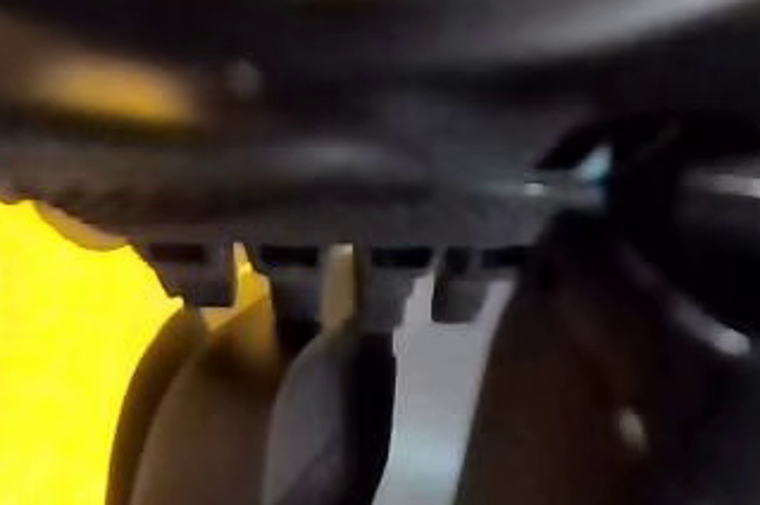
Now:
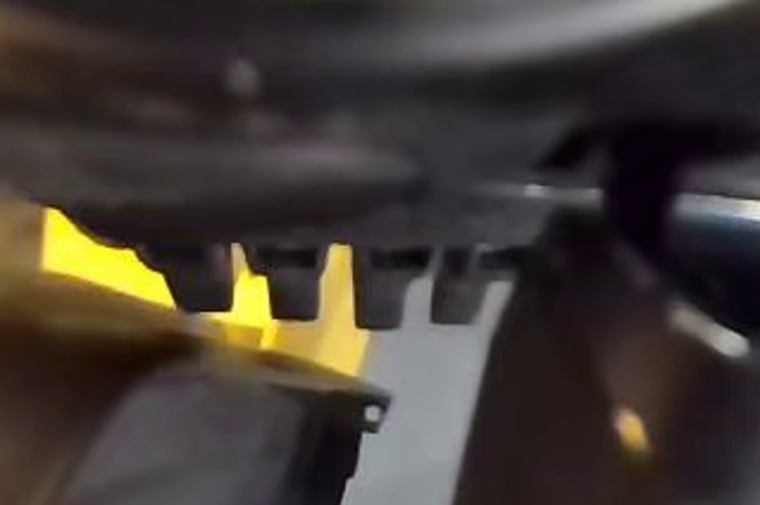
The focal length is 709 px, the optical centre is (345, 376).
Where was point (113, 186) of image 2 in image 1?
on the gripper
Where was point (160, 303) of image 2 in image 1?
hidden
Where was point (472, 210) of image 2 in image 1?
on the gripper
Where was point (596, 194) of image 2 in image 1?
on the gripper
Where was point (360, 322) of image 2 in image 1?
on the gripper
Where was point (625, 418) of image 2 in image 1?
on the gripper
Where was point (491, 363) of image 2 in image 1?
on the gripper
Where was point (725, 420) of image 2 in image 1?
on the gripper
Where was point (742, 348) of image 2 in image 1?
on the gripper
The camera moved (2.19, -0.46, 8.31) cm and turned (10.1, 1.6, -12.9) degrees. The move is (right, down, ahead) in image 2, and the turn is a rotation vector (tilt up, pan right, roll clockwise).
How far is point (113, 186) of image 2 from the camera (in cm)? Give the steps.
Same point in image 1: it moves with the camera, so can't triangulate
Estimated depth ≈ 6.2 cm
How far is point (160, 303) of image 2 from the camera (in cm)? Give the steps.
Same point in image 1: hidden, so can't triangulate
Estimated depth ≈ 14.4 cm
